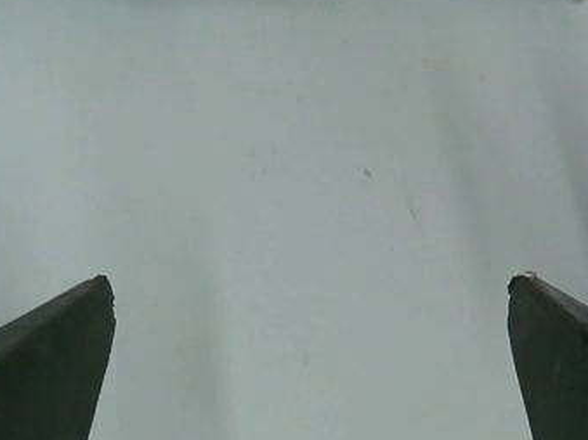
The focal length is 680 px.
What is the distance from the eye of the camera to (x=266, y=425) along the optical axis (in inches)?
12.13

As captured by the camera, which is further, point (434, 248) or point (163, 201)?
point (434, 248)

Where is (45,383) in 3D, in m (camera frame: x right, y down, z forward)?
(-0.041, 0.027, 0.113)

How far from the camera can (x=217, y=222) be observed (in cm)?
33.4

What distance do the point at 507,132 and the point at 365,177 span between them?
0.413ft

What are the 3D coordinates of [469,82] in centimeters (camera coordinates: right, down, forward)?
(11.7, -9.2, 44.9)

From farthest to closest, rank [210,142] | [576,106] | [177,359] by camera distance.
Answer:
[576,106] → [210,142] → [177,359]

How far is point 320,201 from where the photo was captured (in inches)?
14.33

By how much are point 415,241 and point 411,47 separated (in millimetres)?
136

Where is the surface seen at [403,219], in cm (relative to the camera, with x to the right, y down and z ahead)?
(6.1, 0.0, 38.4)

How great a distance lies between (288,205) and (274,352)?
0.257 feet

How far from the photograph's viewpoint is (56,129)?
31.5cm

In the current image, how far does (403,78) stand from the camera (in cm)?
42.4

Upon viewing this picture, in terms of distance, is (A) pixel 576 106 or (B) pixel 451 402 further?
(A) pixel 576 106

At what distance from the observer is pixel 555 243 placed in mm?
430

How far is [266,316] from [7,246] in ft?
0.39

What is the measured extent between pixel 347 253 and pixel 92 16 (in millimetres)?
179

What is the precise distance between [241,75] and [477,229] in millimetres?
167

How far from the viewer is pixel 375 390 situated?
33.8 cm

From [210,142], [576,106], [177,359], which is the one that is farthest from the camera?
[576,106]

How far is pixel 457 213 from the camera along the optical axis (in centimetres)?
40.3

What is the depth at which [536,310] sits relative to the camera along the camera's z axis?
13.1cm
